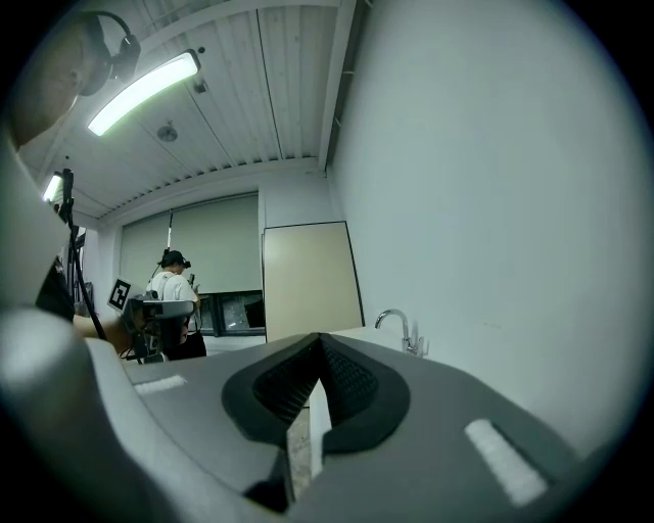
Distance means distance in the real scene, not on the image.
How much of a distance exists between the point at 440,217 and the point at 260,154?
2.268 metres

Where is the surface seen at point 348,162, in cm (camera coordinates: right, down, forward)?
(23.5, -88.8, 130.5)

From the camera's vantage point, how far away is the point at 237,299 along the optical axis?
211.0 centimetres

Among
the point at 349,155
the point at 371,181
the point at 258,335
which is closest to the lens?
the point at 371,181

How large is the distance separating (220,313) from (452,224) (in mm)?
2796

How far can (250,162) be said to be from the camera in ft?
6.348

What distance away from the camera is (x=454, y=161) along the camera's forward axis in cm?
34.3

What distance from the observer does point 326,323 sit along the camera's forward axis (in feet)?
4.307

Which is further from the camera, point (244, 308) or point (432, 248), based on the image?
point (244, 308)

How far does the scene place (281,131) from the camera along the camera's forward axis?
58.88 inches

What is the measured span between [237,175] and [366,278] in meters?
2.245

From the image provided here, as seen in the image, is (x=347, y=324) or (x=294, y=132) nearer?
(x=347, y=324)

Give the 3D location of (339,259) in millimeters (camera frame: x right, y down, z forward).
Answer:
(156, 25, 1506)

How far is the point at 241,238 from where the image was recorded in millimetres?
2119

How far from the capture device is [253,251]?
211.4cm

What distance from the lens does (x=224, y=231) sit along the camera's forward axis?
6.903 ft

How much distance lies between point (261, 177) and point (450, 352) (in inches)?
102.20

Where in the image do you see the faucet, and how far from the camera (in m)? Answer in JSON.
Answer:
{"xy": [406, 342], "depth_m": 0.589}
